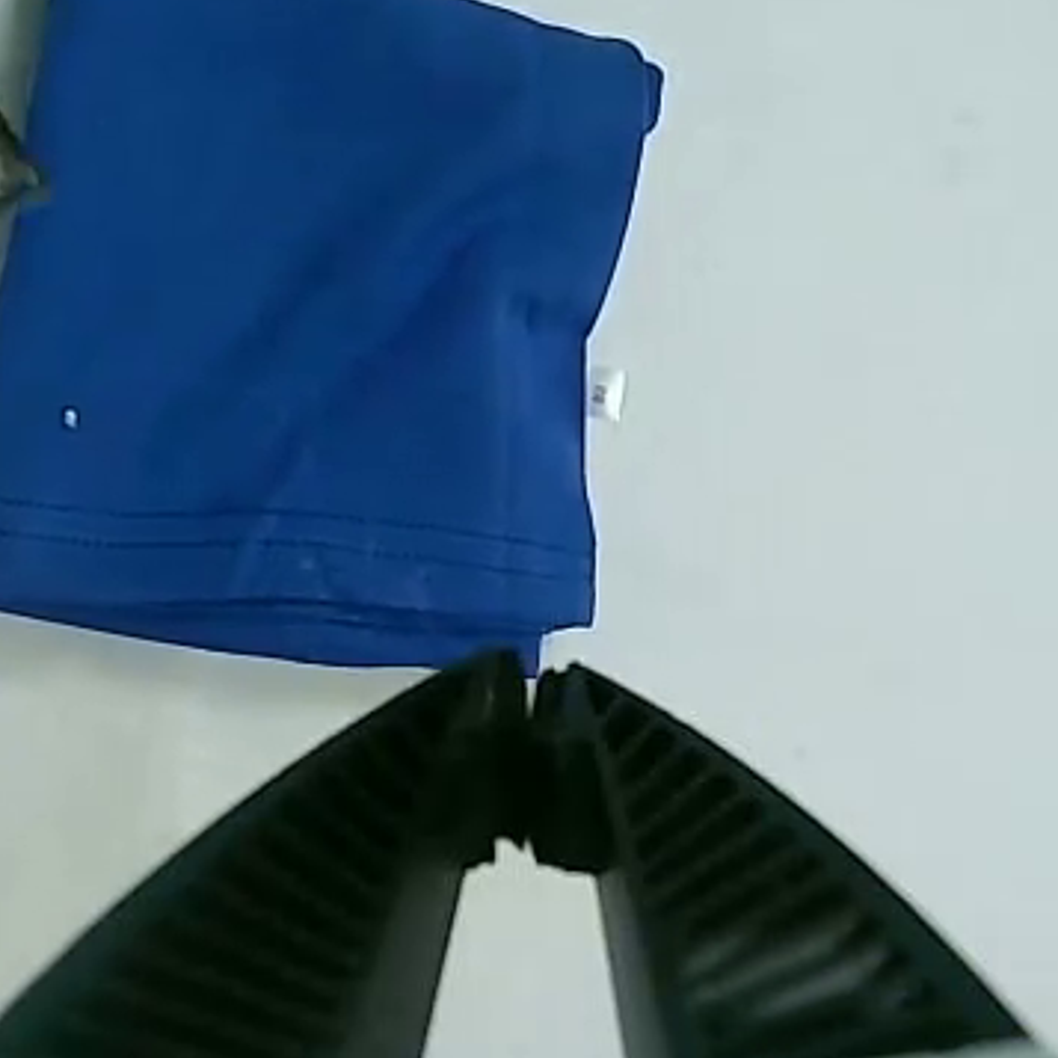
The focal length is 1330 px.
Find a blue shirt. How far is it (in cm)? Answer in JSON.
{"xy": [306, 374], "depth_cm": 29.9}
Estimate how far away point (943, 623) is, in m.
0.397
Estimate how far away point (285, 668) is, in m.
0.312
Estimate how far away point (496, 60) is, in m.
0.325
